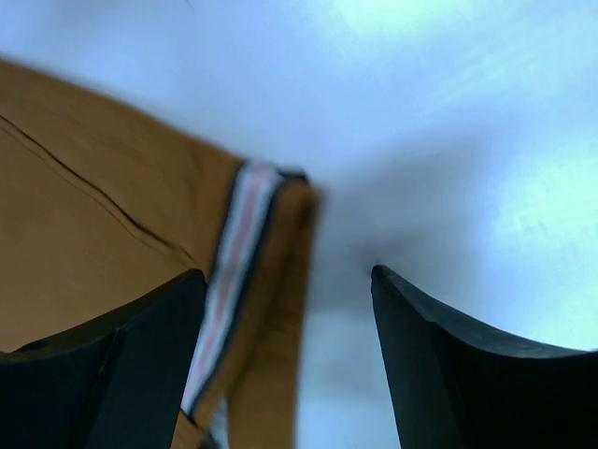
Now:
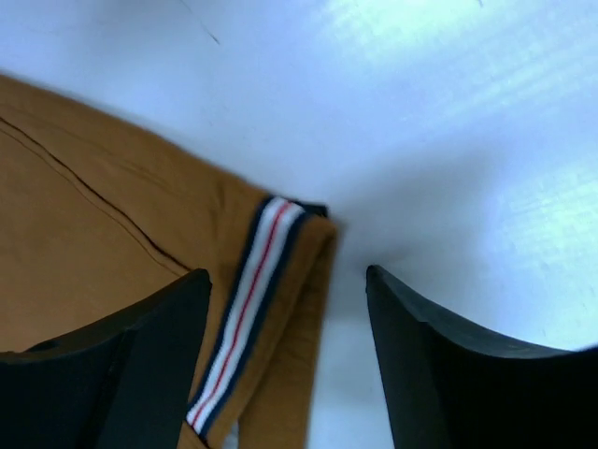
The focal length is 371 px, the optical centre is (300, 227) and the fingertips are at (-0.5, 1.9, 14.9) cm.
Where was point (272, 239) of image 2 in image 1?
[252, 207]
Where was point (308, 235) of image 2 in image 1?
[289, 202]
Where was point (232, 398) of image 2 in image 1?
[219, 375]
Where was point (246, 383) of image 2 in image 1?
[232, 359]
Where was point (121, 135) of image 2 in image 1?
[93, 107]
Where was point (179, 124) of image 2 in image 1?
[152, 94]
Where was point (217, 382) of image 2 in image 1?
[203, 358]
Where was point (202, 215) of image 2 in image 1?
[179, 187]
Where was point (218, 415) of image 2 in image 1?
[205, 393]
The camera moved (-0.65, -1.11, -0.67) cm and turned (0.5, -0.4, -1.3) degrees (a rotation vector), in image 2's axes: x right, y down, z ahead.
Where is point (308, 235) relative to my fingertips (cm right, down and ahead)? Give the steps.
Match in image 1: (289, 202)
Lens distortion: small
Without the rotation = (289, 202) rotated by (-0.5, 0.4, 1.3) degrees = (292, 205)
Parallax in y = 205 - 235 = -30 px
Pixels from centre = 205 - 227 = -22 px
Depth = (focal length × move down - pixels from centre × move ahead) / parallax = (371 × (-1.11) - (-22) × (-0.67)) / (-30) = (-411.81 - 14.74) / (-30) = -426.55 / (-30) = 14.2 cm
Right of the camera = (x - centre x) × depth / focal length = (308 - 300) × 14.2 / 371 = 0.3 cm
Down from the camera = (y - centre y) × depth / focal length = (235 - 227) × 14.2 / 371 = 0.3 cm
Offset = (right, down, depth) - fingertips = (0.3, 0.3, 14.2) - (-0.5, 1.9, 14.9) = (0.8, -1.6, -0.7) cm
Would the fingertips close on that exact spot? maybe
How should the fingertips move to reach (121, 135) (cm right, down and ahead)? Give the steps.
Match in image 1: (93, 107)
Lens distortion: small
Without the rotation = (93, 107) rotated by (-0.5, 0.4, 1.3) degrees = (100, 106)
Parallax in y = 106 - 135 = -29 px
Pixels from centre = 106 - 227 = -121 px
Depth = (focal length × move down - pixels from centre × move ahead) / parallax = (371 × (-1.11) - (-121) × (-0.67)) / (-29) = (-411.81 - 81.07) / (-29) = -492.88 / (-29) = 17.0 cm
Right of the camera = (x - centre x) × depth / focal length = (121 - 300) × 17.0 / 371 = -8.2 cm
Down from the camera = (y - centre y) × depth / focal length = (135 - 227) × 17.0 / 371 = -4.2 cm
Offset = (right, down, depth) - fingertips = (-8.2, -4.2, 17.0) - (-0.5, 1.9, 14.9) = (-7.7, -6.1, 2.1) cm
Would the fingertips close on that exact spot? no
